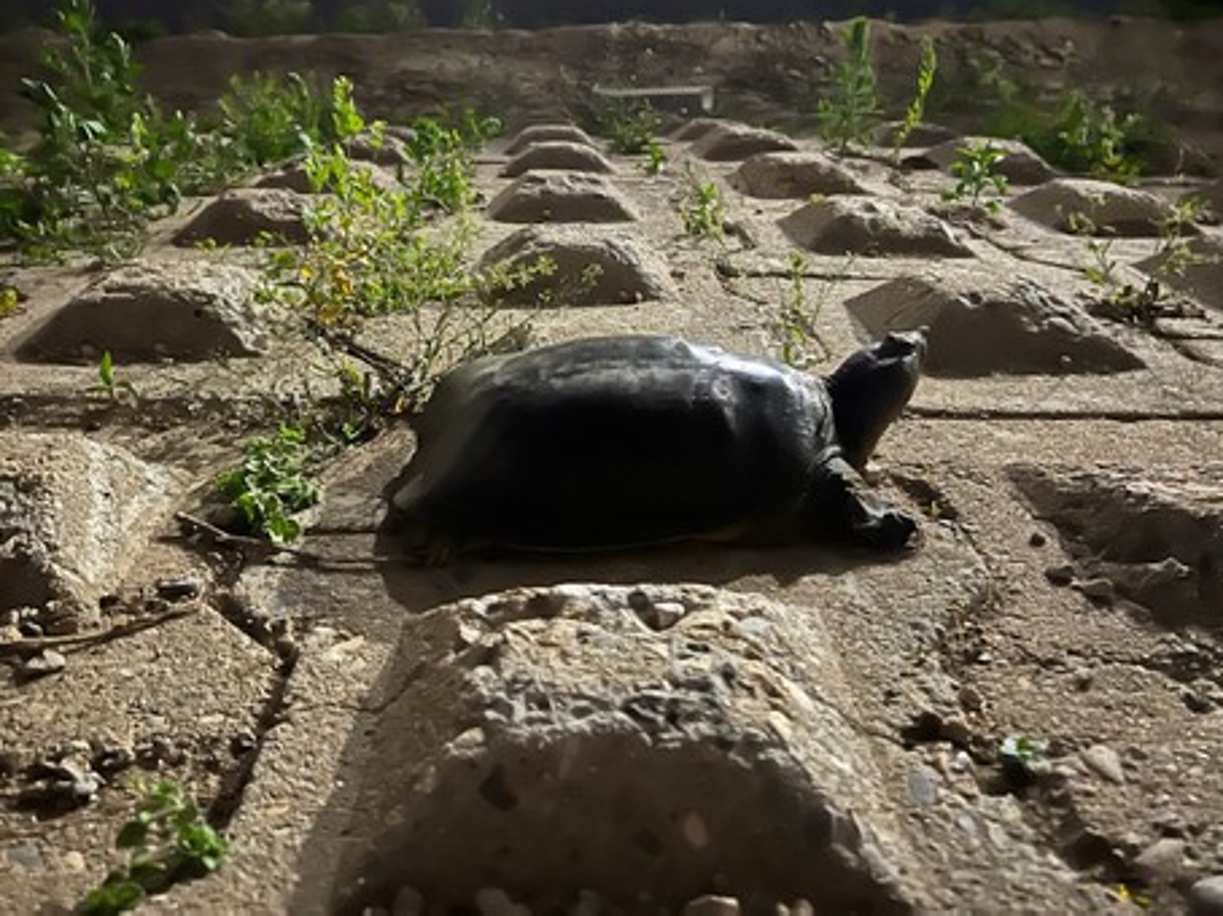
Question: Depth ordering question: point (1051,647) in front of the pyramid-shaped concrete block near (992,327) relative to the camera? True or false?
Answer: true

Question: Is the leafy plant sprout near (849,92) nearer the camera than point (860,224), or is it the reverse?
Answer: point (860,224)

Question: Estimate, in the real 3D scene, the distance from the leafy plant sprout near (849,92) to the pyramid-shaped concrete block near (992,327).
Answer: ~43.2 inches

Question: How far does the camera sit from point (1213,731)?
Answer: ~22.2 inches

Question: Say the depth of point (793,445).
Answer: ~27.3 inches

